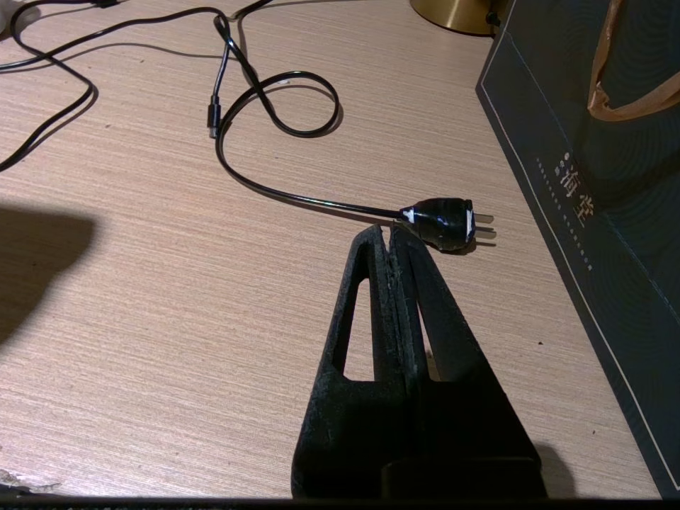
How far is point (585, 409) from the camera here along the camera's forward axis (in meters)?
0.233

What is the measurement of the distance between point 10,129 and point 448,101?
0.315 meters

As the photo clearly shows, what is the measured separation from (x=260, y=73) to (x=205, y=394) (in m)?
0.258

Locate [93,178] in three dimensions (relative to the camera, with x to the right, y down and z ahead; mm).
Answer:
(-157, -48, 292)

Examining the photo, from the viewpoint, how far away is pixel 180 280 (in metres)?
0.256

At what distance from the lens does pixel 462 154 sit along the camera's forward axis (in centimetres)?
32.5

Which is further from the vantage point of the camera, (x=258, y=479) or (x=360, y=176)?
(x=360, y=176)

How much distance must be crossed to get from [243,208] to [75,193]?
106 millimetres

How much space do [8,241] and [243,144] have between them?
0.498ft

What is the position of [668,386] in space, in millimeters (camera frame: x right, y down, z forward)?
(152, 61, 207)

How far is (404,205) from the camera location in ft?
0.972

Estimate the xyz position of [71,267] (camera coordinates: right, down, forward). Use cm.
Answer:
(-15.1, 0.7, 25.7)

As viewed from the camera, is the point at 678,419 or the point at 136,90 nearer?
the point at 678,419

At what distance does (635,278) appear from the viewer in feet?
0.734

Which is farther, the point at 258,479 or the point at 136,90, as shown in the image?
the point at 136,90

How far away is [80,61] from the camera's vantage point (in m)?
0.361

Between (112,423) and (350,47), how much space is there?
1.094ft

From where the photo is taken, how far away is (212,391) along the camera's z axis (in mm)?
222

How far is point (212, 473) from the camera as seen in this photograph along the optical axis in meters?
0.203

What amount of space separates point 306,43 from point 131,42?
14.4 centimetres

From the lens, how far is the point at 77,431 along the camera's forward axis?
0.211 m
